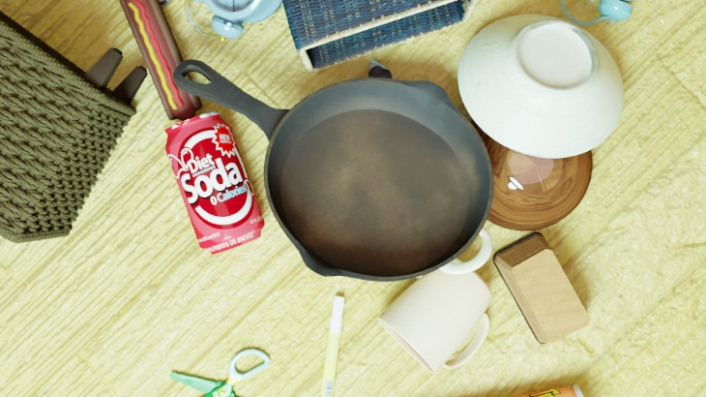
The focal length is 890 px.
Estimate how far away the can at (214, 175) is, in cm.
95.4
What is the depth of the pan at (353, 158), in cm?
90.9
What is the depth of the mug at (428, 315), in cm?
94.7
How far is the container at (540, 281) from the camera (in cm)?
94.5
